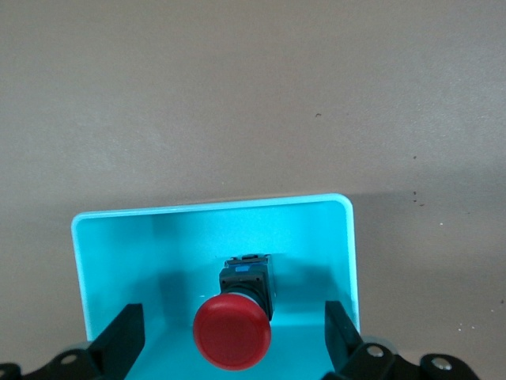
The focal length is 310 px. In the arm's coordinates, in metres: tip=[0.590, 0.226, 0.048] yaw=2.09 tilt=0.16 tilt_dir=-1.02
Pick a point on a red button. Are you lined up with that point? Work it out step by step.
Red button: at (231, 324)
Where the gripper would land: (236, 309)
Error right in the picture ≈ 0.004 m
Error up in the picture ≈ 0.006 m (measured parallel to the ground, though from here the point appears below the landing spot)
Picture right, in the arm's axes = (cos(yaw), sin(yaw)) = (cos(2.09), sin(2.09)) = (-0.496, 0.868)
Picture up, in the arm's axes = (-sin(yaw), cos(yaw)) = (-0.868, -0.496)
Move = error right × picture right + error up × picture up = 0.004 × (-0.496, 0.868) + 0.006 × (-0.868, -0.496) = (-0.007, 0.000) m
Target = tip + move = (0.590, 0.226) + (-0.007, 0.000) = (0.583, 0.226) m
Distance to move = √((-0.007)² + 0.000²) = 0.007 m
Lined up (within 0.02 m)? 0.007 < 0.02, so yes
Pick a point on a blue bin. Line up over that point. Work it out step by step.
Blue bin: at (159, 257)
Where the gripper would land: (236, 309)
Error right in the picture ≈ -0.067 m
Error up in the picture ≈ 0.012 m
Picture right, in the arm's axes = (cos(yaw), sin(yaw)) = (cos(2.09), sin(2.09)) = (-0.496, 0.868)
Picture up, in the arm's axes = (-sin(yaw), cos(yaw)) = (-0.868, -0.496)
Move = error right × picture right + error up × picture up = -0.067 × (-0.496, 0.868) + 0.012 × (-0.868, -0.496) = (0.023, -0.064) m
Target = tip + move = (0.590, 0.226) + (0.023, -0.064) = (0.613, 0.162) m
Distance to move = √(0.023² + (-0.064)²) = 0.068 m
Lined up to begin with (within 0.02 m)? 0.068 ≥ 0.02, so no
